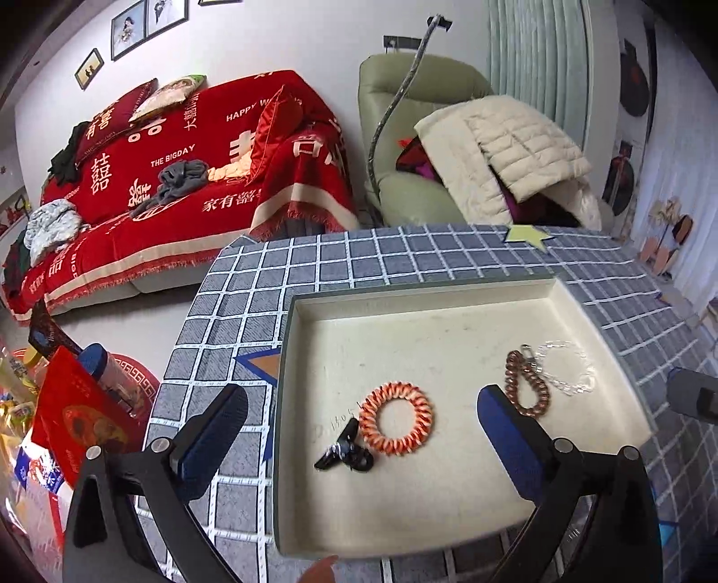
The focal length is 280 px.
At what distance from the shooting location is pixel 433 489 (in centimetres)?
14.9

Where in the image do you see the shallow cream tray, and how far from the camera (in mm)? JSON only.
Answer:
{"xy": [449, 529], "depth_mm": 126}

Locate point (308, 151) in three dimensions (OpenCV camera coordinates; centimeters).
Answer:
(-15.9, -45.9, 71.5)

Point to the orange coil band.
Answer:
(397, 424)

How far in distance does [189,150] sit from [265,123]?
65.9 cm

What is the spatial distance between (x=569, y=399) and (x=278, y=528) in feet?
0.792

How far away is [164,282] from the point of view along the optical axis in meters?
0.972

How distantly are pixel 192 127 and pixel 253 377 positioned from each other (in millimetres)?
1540

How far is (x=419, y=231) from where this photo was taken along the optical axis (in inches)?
15.40

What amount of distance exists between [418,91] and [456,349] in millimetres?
1227

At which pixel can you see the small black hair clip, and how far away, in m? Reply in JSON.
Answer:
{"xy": [343, 455], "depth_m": 0.160}

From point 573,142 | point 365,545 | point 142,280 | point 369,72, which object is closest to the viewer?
point 365,545

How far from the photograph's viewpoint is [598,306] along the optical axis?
26.6 centimetres

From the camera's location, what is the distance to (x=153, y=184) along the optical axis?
1110mm

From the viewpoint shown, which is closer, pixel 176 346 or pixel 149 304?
pixel 176 346

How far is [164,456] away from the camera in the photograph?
5.7cm

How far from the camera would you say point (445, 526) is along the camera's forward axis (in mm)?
128

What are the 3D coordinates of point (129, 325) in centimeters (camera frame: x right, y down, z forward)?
(-116.5, 9.4, 102.1)

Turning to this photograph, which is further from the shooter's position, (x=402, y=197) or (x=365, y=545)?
(x=402, y=197)

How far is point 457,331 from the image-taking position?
249mm
